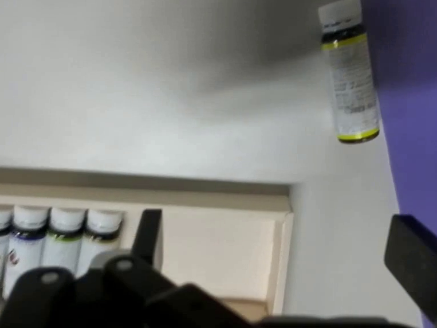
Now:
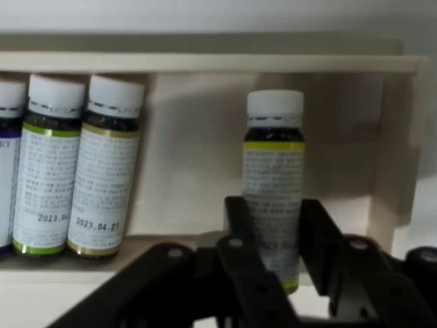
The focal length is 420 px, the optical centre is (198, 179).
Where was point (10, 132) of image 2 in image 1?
[39, 236]
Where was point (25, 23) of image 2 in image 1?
[48, 165]
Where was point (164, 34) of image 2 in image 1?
[136, 175]
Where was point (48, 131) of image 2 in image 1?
[62, 237]
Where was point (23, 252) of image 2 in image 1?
hidden
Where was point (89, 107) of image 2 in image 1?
[87, 225]
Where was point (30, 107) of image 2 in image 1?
[51, 223]
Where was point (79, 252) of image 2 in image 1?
hidden
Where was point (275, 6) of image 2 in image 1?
[207, 162]
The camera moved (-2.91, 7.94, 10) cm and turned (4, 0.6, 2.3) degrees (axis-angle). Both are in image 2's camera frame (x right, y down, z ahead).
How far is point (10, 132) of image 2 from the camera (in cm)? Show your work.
In image 1: (39, 236)
Lens distortion: small
With the camera's turn undone = (39, 236) rotated by (-4, -0.6, -2.3) degrees = (35, 273)
Shift in y = 273 − 132 = 141 px
Pixels from centre = 273 − 179 = 94 px
Depth = (focal length × move down − pixels from centre × move ahead) ÷ shift = (420 × 7.94 − 94 × 10) ÷ 141 = (3334.8 − 940) ÷ 141 = 2394.8 ÷ 141 = 17.0 cm
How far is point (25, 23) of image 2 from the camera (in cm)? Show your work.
In image 1: (48, 165)
Lens distortion: small
With the camera's turn undone = (48, 165) rotated by (-4, -0.6, -2.3) degrees = (43, 200)
Shift in y = 200 − 23 = 177 px
Pixels from centre = 200 − 179 = 21 px
Depth = (focal length × move down − pixels from centre × move ahead) ÷ shift = (420 × 7.94 − 21 × 10) ÷ 177 = (3334.8 − 210) ÷ 177 = 3124.8 ÷ 177 = 17.7 cm
